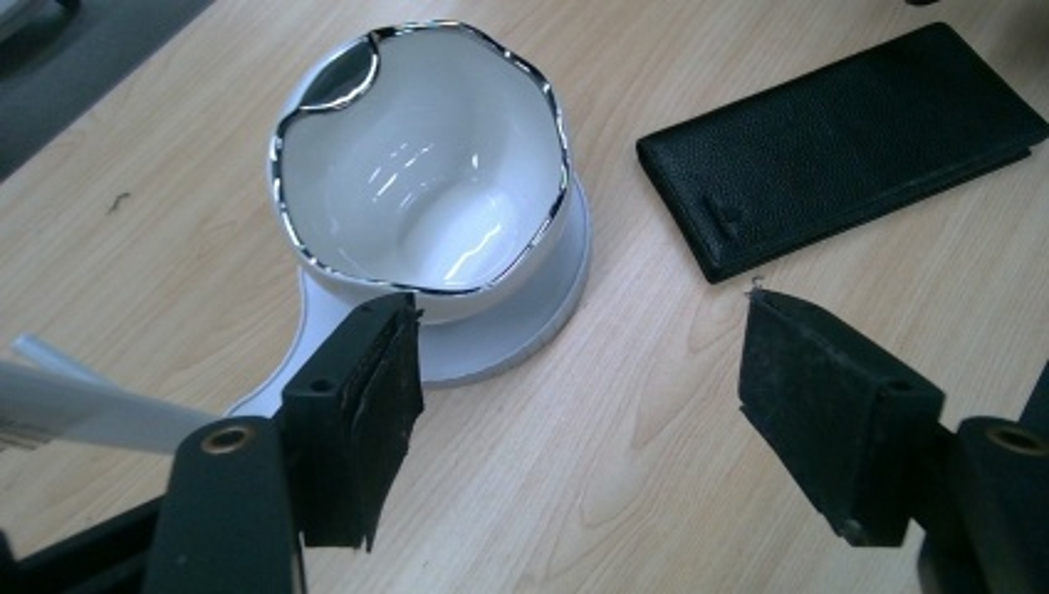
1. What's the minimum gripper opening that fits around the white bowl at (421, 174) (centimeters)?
11.9 cm or so.
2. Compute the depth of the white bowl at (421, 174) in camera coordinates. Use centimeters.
About 29.9 cm from the camera.
